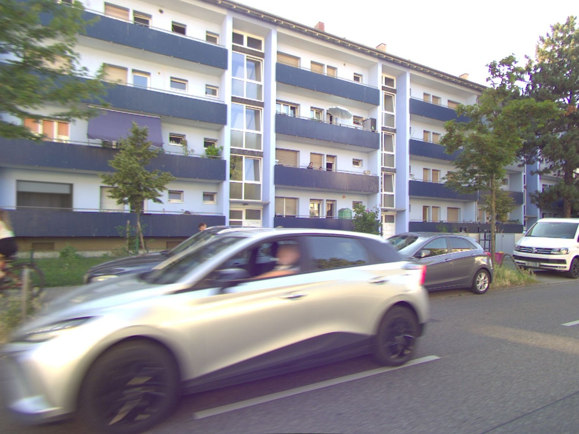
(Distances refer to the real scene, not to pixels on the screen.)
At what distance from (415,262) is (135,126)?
11.2 m

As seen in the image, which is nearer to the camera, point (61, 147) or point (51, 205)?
point (61, 147)

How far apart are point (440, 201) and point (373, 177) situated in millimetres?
7963

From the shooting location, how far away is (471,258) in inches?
344

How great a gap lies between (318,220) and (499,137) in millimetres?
11758

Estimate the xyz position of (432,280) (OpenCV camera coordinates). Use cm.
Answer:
(173, 74, 423)

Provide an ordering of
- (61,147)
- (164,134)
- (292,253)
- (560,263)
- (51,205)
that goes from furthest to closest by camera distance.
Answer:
(164,134), (51,205), (61,147), (560,263), (292,253)

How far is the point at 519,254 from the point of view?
41.1 ft

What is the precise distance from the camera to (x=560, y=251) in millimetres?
11486

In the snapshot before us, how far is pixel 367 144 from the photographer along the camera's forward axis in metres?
22.7

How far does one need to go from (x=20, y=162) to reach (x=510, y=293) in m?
17.5

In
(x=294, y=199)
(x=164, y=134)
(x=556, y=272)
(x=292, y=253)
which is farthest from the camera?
(x=294, y=199)

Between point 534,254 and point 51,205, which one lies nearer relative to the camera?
point 534,254

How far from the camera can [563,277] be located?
11.3 metres

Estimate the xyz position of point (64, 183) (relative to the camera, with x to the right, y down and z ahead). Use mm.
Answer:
(-9953, -1416, 16366)

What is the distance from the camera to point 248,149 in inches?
789

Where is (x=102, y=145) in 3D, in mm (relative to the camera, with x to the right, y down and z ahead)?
(-8666, -3199, 17059)

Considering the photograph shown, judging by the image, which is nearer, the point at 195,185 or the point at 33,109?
the point at 33,109

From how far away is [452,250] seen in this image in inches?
334

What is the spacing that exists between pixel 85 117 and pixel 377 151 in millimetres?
19425

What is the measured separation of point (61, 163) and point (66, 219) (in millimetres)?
2203

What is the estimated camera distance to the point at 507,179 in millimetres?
31571

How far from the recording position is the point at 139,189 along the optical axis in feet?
43.7
